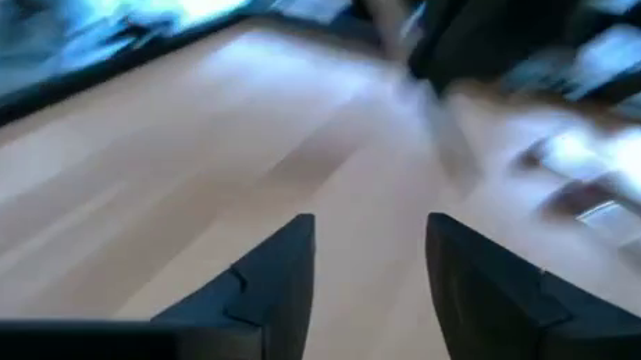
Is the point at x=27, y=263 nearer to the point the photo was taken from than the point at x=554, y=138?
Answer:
Yes
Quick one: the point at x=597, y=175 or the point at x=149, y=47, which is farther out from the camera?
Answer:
The point at x=149, y=47
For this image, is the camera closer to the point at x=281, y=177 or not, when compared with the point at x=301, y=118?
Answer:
Yes
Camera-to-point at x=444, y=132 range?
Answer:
0.457 m
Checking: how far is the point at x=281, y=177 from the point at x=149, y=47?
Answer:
0.309 m
